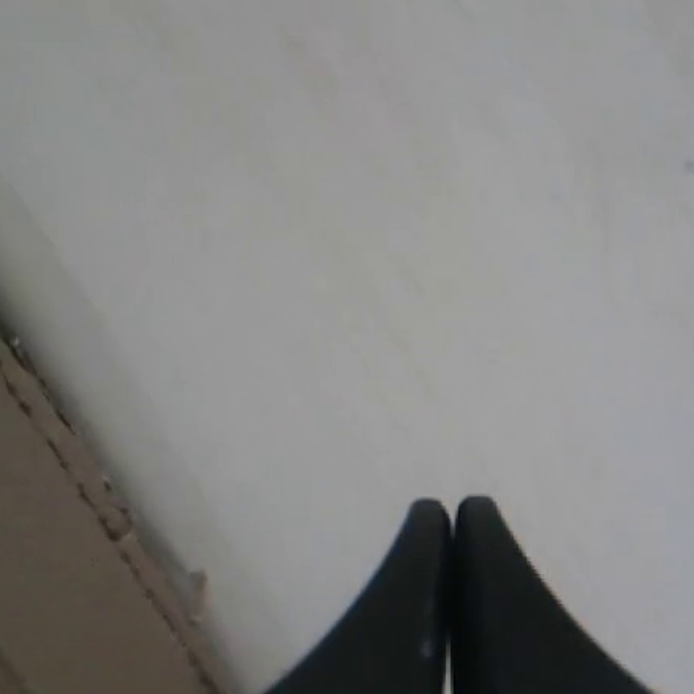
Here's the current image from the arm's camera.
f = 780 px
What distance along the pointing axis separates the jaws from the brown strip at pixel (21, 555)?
10.0 cm
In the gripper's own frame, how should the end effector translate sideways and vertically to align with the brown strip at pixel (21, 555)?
left: 13.1 cm, then down: 6.9 cm
